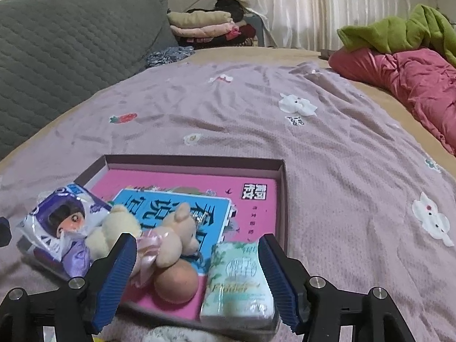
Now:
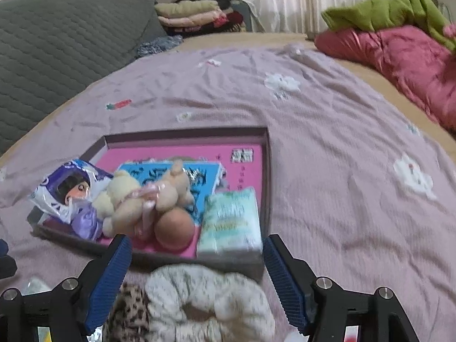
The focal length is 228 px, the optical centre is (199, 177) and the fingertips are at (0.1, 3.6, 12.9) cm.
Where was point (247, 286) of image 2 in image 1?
out of view
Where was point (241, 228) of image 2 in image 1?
[252, 291]
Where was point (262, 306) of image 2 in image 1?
out of view
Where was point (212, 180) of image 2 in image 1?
[220, 221]
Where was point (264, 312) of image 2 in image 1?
out of view
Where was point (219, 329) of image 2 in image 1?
out of view
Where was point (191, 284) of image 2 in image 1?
out of view
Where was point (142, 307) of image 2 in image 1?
out of view
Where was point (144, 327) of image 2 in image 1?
out of view
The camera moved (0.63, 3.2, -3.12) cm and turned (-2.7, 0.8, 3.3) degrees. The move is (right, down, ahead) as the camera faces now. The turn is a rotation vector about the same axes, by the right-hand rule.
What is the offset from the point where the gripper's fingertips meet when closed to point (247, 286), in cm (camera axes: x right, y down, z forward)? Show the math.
Same point in image 1: out of view, so can't triangulate
Depth by eye ~ 15.4 cm
Right of the camera ~ 3.6 cm
Down from the camera ~ 8.1 cm
Offset = (right, down, depth) - fingertips = (3.6, 8.1, 15.4) - (0.1, 3.6, 12.9) = (3.5, 4.5, 2.5) cm
Would closing now pinch that exact spot? no
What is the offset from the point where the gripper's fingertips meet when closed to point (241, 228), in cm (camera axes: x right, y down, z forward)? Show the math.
Same point in image 1: (252, 291)
Lens distortion: too large to triangulate
Depth by eye ~ 18.4 cm
Right of the camera = (x - centre x) * depth / focal length = (241 - 199) * 18.4 / 228 = 3.4 cm
Down from the camera = (y - centre y) * depth / focal length = (228 - 177) * 18.4 / 228 = 4.1 cm
Offset = (right, down, depth) - fingertips = (3.4, 4.1, 18.4) - (0.1, 3.6, 12.9) = (3.3, 0.5, 5.5) cm
Would closing now pinch that exact spot? no
